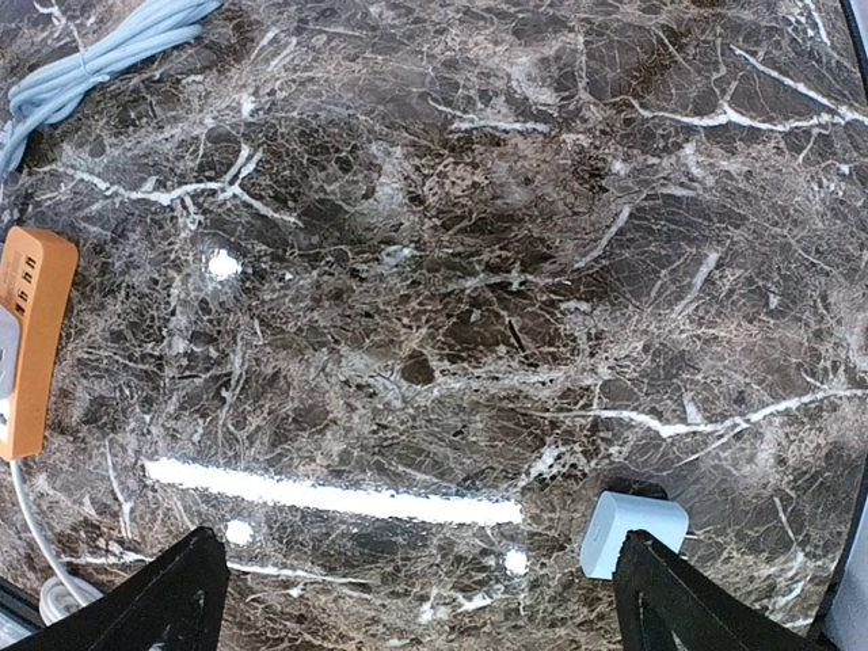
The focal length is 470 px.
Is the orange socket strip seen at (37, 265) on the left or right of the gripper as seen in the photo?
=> I'd say left.
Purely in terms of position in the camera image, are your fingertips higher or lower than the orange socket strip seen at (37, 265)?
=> In the camera image, the fingertips appear lower than the orange socket strip seen at (37, 265).
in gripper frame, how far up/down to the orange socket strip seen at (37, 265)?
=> Move 3.0 cm up.
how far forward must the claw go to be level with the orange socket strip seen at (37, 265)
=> Around 14.3 cm forward.
